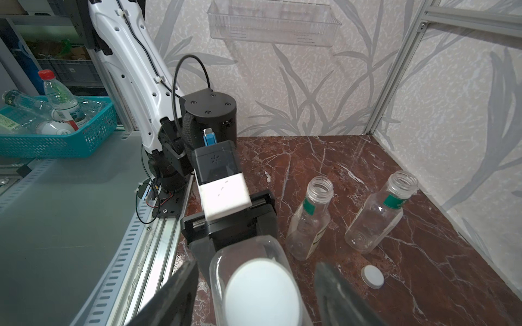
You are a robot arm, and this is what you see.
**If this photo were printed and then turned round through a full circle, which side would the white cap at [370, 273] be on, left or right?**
right

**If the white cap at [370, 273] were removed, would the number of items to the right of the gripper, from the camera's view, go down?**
yes

